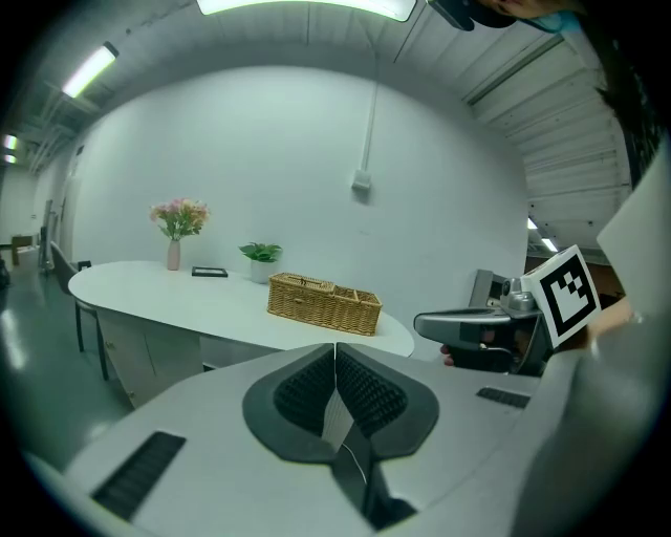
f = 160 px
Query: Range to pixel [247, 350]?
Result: It's 28 centimetres away.
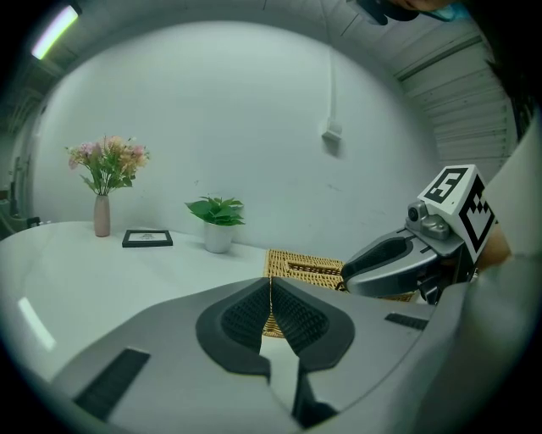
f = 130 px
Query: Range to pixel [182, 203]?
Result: It's 47 centimetres away.
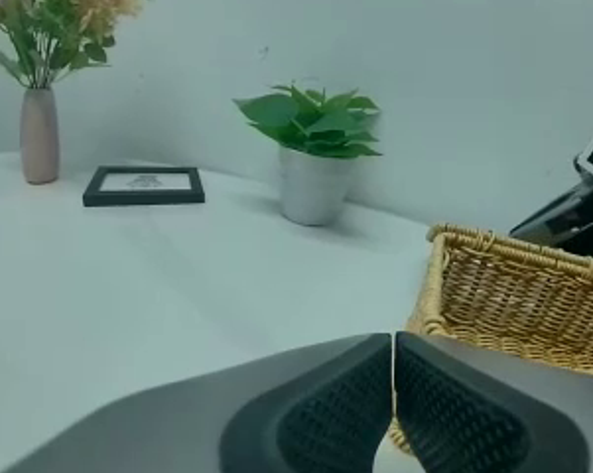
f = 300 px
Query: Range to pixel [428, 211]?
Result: It's 47 centimetres away.
